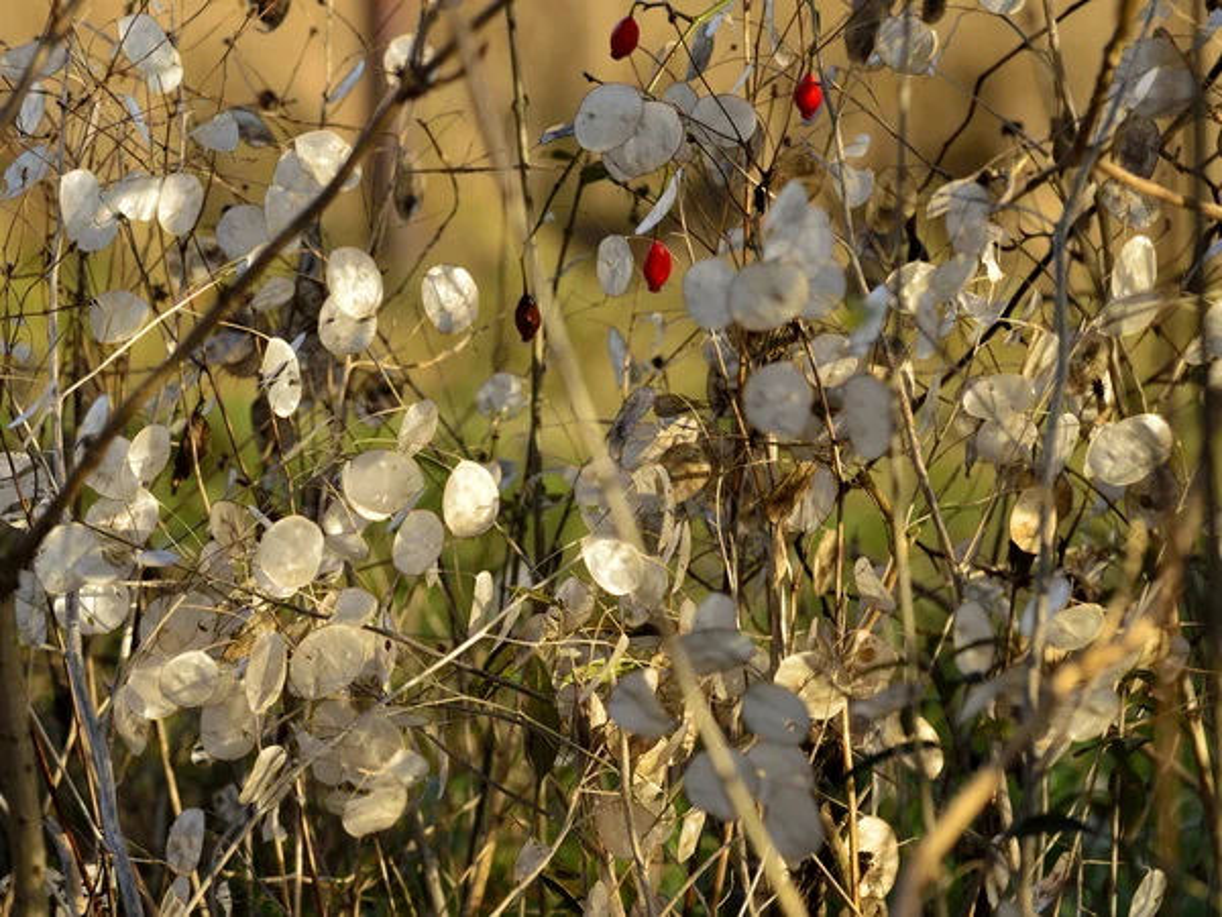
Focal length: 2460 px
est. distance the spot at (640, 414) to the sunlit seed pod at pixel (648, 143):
0.132 m
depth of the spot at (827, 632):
1.174 m
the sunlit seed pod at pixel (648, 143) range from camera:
1.137 m
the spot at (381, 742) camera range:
1.174 m
